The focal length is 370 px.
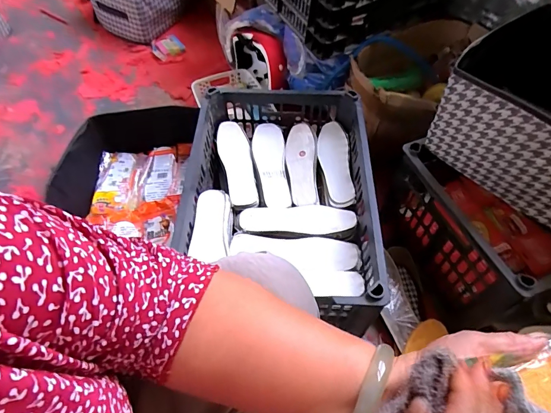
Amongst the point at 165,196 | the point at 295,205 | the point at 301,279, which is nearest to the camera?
the point at 301,279

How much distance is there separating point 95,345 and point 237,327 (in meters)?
0.095

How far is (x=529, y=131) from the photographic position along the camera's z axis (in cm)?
53.9

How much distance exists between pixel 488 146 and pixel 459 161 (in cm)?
7.3

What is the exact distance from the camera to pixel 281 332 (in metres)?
0.278

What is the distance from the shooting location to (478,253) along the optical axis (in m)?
0.647

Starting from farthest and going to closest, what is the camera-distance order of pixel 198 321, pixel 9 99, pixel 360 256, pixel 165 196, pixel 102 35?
pixel 102 35 → pixel 9 99 → pixel 165 196 → pixel 360 256 → pixel 198 321

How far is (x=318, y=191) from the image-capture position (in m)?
0.797

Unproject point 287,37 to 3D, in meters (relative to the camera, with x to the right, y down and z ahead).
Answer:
(0.033, -0.460, 1.005)

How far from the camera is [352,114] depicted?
83.0 cm

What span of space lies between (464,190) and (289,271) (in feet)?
2.273

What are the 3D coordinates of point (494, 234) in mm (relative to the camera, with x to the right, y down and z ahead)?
(499, 64, 839)

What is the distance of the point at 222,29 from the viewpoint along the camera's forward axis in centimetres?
116.1

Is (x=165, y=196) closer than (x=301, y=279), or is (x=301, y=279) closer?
(x=301, y=279)

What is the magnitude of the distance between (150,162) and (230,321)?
0.825 m

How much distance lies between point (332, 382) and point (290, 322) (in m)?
0.052

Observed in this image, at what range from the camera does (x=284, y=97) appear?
32.61 inches

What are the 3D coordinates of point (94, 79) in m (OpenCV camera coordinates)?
(-0.646, -0.455, 1.324)

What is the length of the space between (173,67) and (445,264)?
1163 mm

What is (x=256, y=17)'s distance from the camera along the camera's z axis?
1.095m

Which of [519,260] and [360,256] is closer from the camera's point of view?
[360,256]

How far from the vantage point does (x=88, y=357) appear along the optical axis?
24.3 cm

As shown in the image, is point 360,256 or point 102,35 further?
point 102,35
